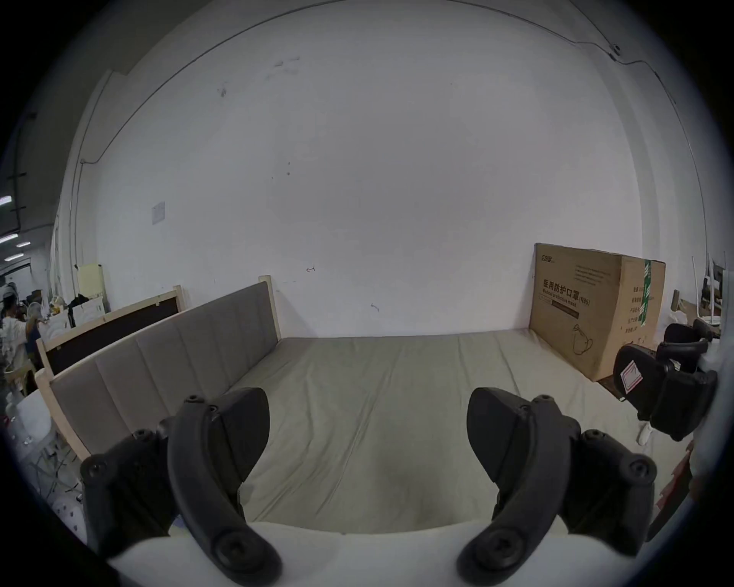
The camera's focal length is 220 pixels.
The 3D distance between pixel (x=209, y=327) and pixel (x=185, y=199) comes to 114.1 cm.
The 3D distance between pixel (x=397, y=187) and pixel (x=526, y=256) comes to 78.9 cm.
The 3D distance between pixel (x=487, y=358) and pixel (x=542, y=353) comes to 29.4 cm.
The depth of pixel (x=209, y=327) is 67.7 cm.
Out of pixel (x=487, y=358) and pixel (x=216, y=192), the one further from the camera is pixel (x=216, y=192).
Looking through the camera, pixel (x=526, y=256) is about 97.1 cm away.
